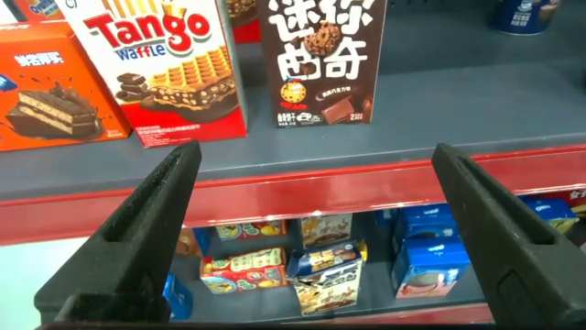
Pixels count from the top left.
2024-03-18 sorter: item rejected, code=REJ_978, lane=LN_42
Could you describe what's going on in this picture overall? A dark two-fingered gripper is open in front of store-style shelves stocked with packaged snacks. The upper shelf holds larger boxes of wafers and cookies, and the lower one has smaller red, yellow, blue and brown packages. A red strip runs along the front edge of the upper shelf.
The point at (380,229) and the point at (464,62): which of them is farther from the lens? point at (380,229)
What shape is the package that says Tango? A rectangular box
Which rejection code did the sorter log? The sorter logged rejection code REJ_978.
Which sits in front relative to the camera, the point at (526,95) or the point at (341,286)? point at (526,95)
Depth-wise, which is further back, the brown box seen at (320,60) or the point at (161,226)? brown box seen at (320,60)
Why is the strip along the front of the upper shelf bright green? It's actually red.
